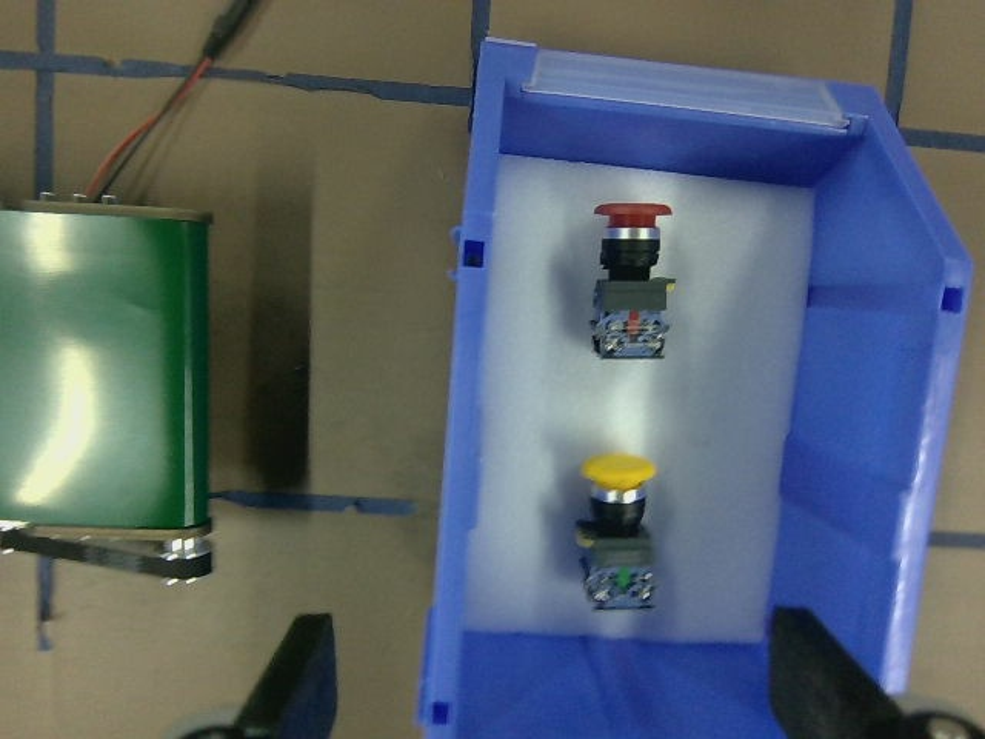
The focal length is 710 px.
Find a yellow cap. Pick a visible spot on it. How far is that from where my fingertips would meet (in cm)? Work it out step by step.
Where the fingertips would meet: pixel (549, 632), depth ≈ 16.0 cm
Yellow cap: pixel (610, 470), depth ≈ 36.7 cm
Forward = object depth - fingertip depth = 36.7 - 16.0 = 20.7 cm
Right of the fingertips ≈ 4.5 cm
Down from the fingertips ≈ -0.6 cm
Straight-line distance = √(forward² + right² + down²) = √(20.7² + 4.5² + (-0.6)²) = 21.2 cm
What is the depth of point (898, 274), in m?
0.310
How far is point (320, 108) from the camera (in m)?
0.397
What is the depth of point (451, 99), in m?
0.399
